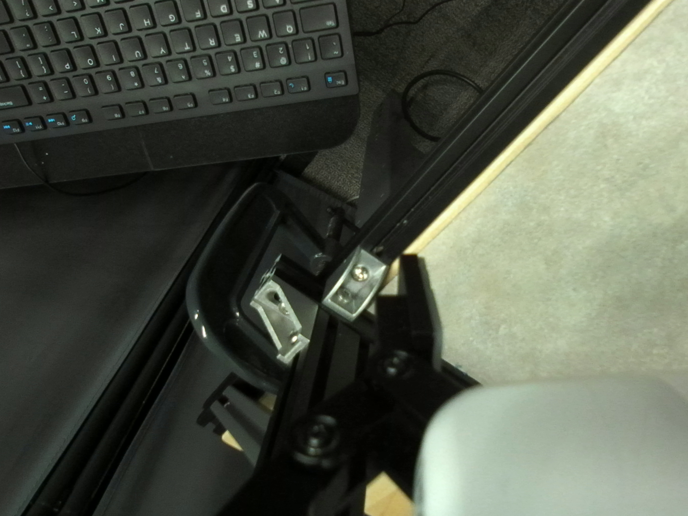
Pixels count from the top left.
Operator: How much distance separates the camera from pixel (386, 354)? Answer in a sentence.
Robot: The range from the camera to pixel (386, 354) is 110 millimeters.
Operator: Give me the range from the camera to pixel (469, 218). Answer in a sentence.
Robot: In camera coordinates, pixel (469, 218) has a depth of 243 millimeters.
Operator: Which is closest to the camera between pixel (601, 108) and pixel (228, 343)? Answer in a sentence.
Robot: Between pixel (601, 108) and pixel (228, 343), the one closer to the camera is pixel (601, 108).
